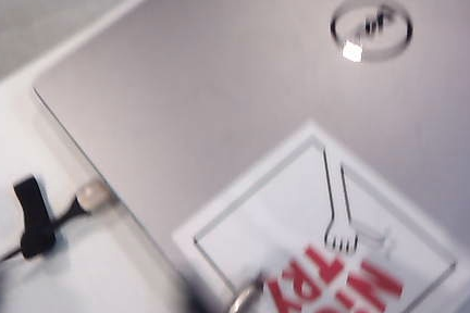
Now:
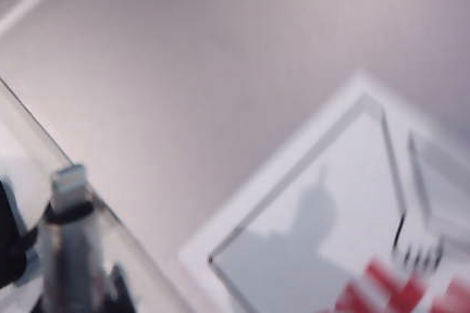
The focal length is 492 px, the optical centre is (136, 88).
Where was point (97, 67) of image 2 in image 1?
[121, 96]
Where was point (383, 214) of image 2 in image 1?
[317, 217]
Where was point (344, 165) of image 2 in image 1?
[294, 181]
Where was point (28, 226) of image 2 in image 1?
[56, 214]
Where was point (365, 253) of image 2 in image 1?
[304, 240]
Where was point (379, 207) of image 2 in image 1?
[315, 211]
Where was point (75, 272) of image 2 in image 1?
moved
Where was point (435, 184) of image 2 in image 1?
[355, 199]
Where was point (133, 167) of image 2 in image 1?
[143, 172]
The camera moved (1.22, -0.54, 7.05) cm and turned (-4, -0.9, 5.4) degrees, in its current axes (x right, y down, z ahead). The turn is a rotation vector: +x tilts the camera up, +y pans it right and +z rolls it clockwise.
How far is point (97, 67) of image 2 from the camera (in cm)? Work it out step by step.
In image 1: (121, 96)
Lens distortion: small
Corrected for the turn = (121, 96) rotated by (4, 0.9, -5.4) degrees = (128, 63)
Parallax in x = 128 - 97 = 31 px
Pixels from centre = 128 - 136 = -8 px
Depth = (focal length * move right - pixels from centre * move ahead) / parallax = (492 * 1.22 - (-8) * 7.05) / 31 = (600.24 - (-56.4)) / 31 = 656.64 / 31 = 21.2 cm
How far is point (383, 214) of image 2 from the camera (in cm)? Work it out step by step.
In image 1: (317, 217)
Lens distortion: small
Corrected for the turn = (317, 217) rotated by (4, 0.9, -5.4) degrees = (333, 164)
Parallax in x = 333 - 383 = -50 px
Pixels from centre = 333 - 136 = 197 px
Depth = (focal length * move right - pixels from centre * move ahead) / parallax = (492 * 1.22 - 197 * 7.05) / (-50) = (600.24 - 1388.85) / (-50) = -788.61 / (-50) = 15.8 cm
